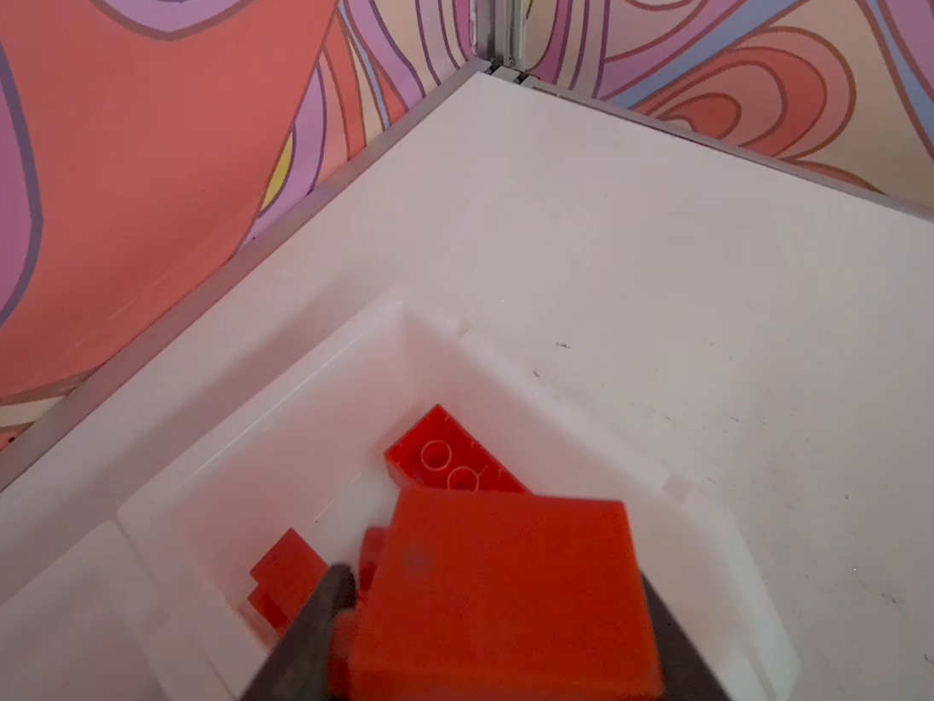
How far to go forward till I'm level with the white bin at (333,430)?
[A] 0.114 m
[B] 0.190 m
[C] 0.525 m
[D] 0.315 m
A
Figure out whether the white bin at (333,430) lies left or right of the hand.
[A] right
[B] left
B
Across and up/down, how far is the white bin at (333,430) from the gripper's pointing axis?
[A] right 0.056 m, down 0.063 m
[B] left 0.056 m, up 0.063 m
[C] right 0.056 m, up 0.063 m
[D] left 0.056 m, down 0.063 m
D
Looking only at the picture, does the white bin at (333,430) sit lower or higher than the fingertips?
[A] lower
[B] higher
B
